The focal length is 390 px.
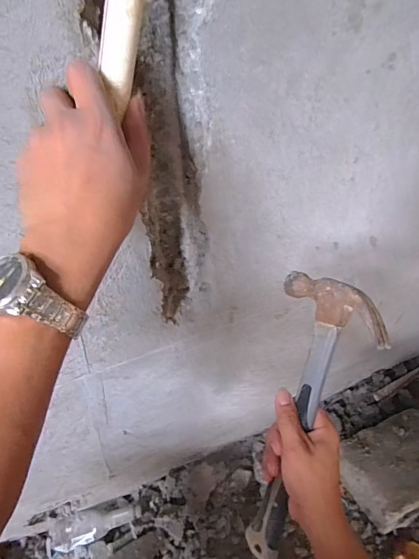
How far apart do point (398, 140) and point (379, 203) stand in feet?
0.322

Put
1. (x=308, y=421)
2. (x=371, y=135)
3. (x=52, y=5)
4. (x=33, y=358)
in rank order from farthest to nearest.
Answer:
(x=371, y=135) → (x=308, y=421) → (x=52, y=5) → (x=33, y=358)

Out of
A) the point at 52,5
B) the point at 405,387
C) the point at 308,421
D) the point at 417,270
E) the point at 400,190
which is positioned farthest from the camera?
the point at 405,387

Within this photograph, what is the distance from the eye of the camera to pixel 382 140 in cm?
47.0

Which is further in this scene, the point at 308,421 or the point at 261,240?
the point at 261,240

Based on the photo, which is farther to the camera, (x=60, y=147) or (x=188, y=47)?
(x=188, y=47)

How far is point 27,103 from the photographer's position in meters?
0.300

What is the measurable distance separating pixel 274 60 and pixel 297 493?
41.0 centimetres

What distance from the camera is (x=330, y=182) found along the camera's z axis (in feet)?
1.592

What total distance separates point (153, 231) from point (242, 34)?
21.6 cm

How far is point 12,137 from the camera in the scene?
1.023 ft

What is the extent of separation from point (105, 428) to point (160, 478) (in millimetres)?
331

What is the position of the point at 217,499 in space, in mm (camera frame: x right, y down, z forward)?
(20, 511, 886)

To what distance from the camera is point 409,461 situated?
0.860 m

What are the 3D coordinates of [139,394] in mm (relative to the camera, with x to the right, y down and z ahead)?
(-113, 188, 635)

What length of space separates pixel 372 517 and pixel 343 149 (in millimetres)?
802

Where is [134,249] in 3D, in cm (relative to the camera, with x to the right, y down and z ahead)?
(-8.1, -3.2, 43.2)

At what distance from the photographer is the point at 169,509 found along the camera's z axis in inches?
34.25

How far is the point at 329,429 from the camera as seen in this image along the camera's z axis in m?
0.408

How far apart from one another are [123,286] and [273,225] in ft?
0.658

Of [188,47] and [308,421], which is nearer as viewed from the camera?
[188,47]

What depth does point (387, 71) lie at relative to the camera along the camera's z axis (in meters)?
0.406

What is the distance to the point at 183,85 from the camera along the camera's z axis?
1.170ft
